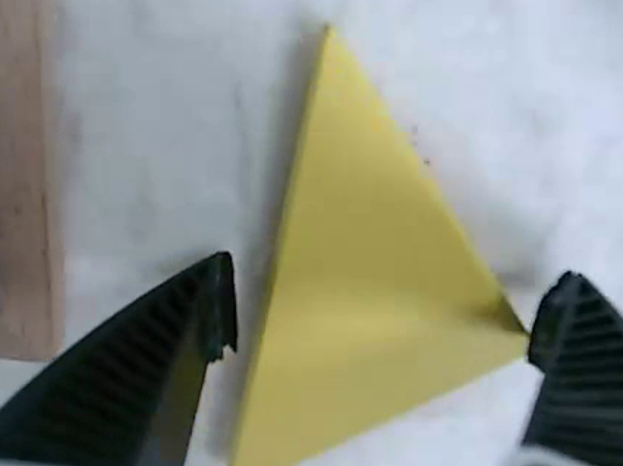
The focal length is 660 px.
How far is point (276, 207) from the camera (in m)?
0.117
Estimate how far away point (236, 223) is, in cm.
11.9
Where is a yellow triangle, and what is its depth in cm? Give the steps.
Pixel: (389, 314)
Opposite edges: (275, 261), (510, 311)
Apparent span = √((510 − 275)² + (311 − 261)²) = 240 px
True span ≈ 4.2 cm
Depth = focal length × true span ÷ apparent span = 660 × 4.2 ÷ 240 = 11.6 cm
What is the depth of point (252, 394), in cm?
12.5
